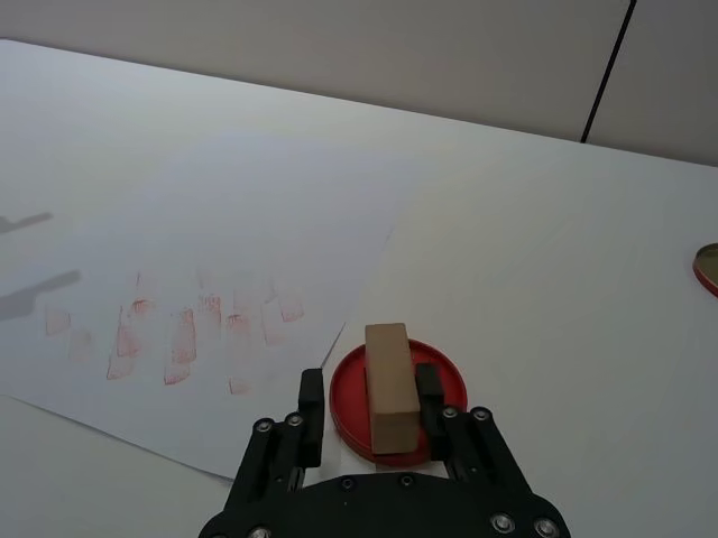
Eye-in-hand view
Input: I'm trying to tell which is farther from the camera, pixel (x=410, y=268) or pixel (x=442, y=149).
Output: pixel (x=442, y=149)
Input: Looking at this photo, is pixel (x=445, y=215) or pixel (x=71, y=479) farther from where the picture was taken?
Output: pixel (x=445, y=215)
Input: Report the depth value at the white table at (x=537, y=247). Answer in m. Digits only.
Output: 0.314
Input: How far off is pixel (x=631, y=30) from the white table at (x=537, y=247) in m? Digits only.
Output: 0.208
